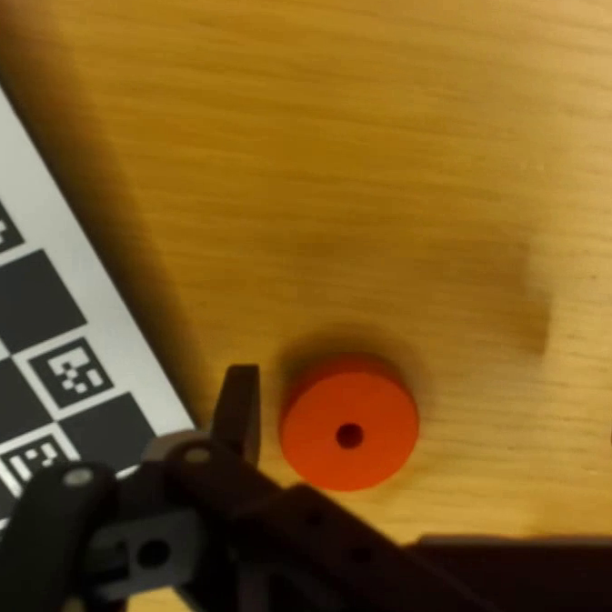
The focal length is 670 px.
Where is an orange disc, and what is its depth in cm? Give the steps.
Pixel: (350, 413)
Opposite edges: (284, 456), (410, 393)
Apparent size = sqrt((410 - 284)^2 + (456 - 393)^2) = 141 px
True size: about 3.7 cm
Distance from the camera = focal length * true size / apparent size = 670 * 3.7 / 141 = 17.6 cm
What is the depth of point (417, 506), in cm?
19.6
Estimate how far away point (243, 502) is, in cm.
9.9
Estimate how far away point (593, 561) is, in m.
0.09
